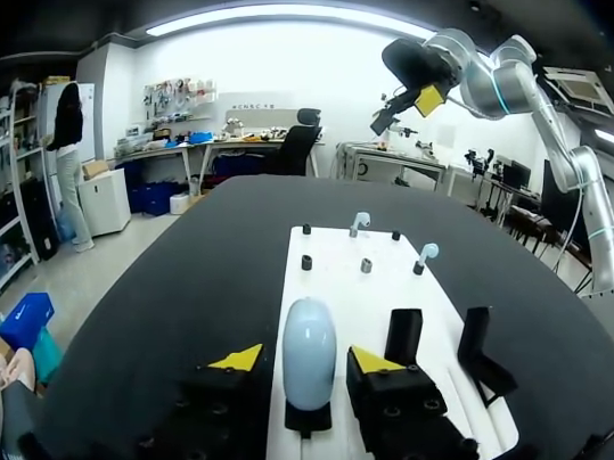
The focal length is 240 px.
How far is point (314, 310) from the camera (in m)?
0.10
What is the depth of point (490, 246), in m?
0.35
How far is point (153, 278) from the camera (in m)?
0.22
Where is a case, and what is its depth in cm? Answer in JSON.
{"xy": [309, 355], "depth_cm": 9.1}
